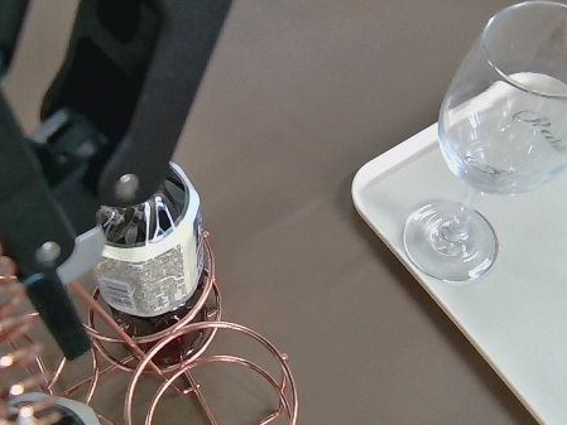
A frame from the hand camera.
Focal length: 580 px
depth from camera for the spot at (x=370, y=76)
Measure in centimetres.

It's about 54.3cm away.

Farther one, the spot at (x=507, y=247) or the spot at (x=214, y=83)?

The spot at (x=214, y=83) is the more distant one.

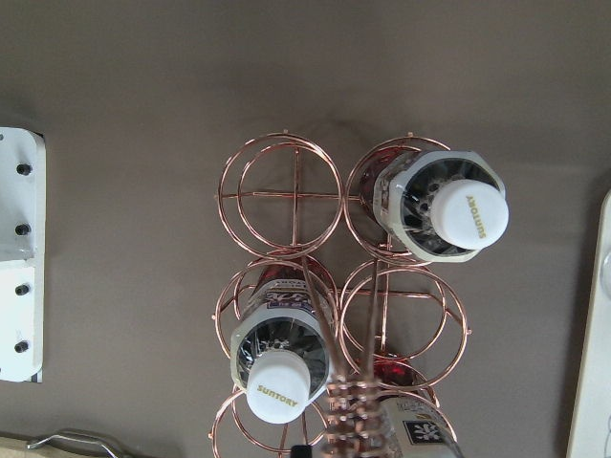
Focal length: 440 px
depth from camera for the spot at (x=492, y=308)
Measure in centimetres.

It's about 40.5cm away.

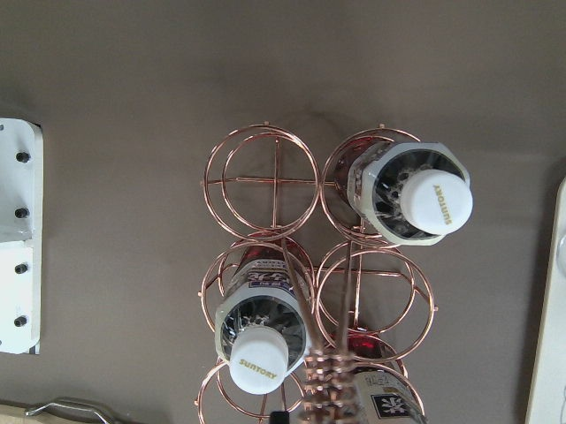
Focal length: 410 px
depth from camera for the spot at (x=545, y=390)
Measure in centimetres.

It's about 40.2cm away.

